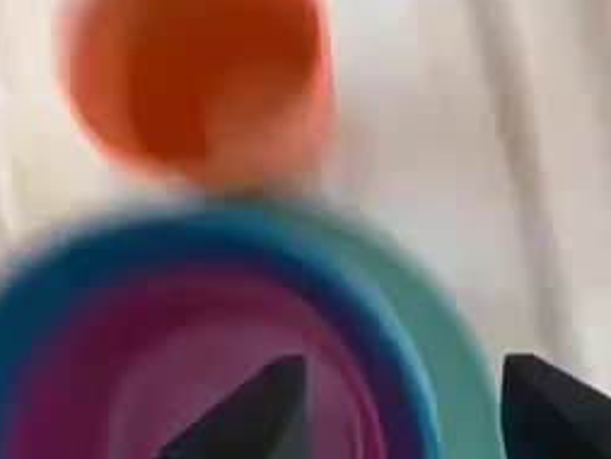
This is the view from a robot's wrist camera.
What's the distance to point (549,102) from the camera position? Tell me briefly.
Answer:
The distance between the lens and point (549,102) is 31.6 centimeters.
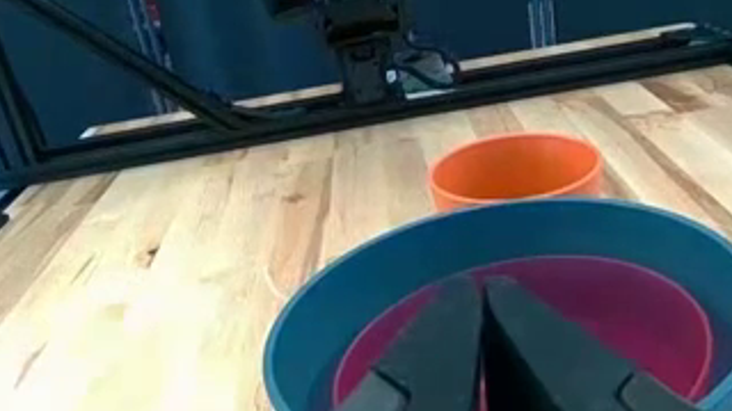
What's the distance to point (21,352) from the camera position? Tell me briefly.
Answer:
The distance between the lens and point (21,352) is 47.5 centimeters.
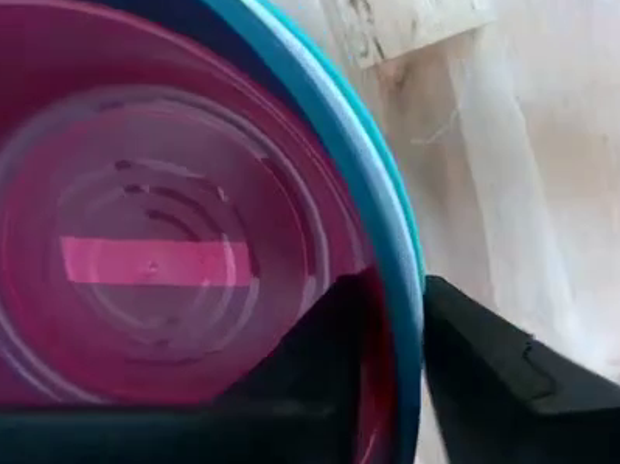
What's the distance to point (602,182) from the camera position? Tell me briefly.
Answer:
The distance between the lens and point (602,182) is 16.0 centimeters.
